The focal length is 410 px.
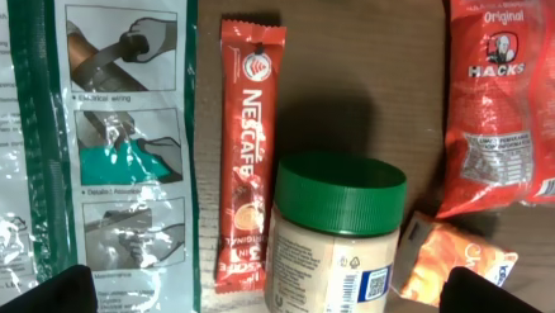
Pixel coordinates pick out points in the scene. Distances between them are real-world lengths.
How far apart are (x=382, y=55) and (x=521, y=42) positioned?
0.236ft

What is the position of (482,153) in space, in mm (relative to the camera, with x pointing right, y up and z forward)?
(115, 2, 234)

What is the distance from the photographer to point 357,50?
233mm

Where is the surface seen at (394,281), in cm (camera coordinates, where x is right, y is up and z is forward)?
(7.3, -7.8, 26.1)

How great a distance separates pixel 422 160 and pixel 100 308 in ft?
0.683

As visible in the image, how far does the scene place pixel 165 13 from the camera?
0.634 ft

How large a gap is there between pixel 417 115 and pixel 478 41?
0.182 feet

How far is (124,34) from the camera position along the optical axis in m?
0.187

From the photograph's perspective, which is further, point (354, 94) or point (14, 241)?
point (354, 94)

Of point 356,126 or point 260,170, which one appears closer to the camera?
point 260,170

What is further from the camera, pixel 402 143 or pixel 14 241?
pixel 402 143

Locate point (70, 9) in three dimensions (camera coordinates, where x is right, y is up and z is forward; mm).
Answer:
(-92, 65, 176)

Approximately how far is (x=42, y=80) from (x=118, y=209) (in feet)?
0.235

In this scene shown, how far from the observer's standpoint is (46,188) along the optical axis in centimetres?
19.7

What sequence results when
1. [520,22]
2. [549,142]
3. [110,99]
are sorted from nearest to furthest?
[110,99] → [520,22] → [549,142]

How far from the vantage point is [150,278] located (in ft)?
0.735

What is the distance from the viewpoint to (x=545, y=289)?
1.076 feet

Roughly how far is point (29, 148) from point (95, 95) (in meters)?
0.041

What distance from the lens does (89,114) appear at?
19.1 cm

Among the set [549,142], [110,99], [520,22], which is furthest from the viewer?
[549,142]

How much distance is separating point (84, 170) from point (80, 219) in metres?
0.026

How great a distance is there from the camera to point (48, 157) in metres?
0.193

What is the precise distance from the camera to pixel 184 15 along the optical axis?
199 mm
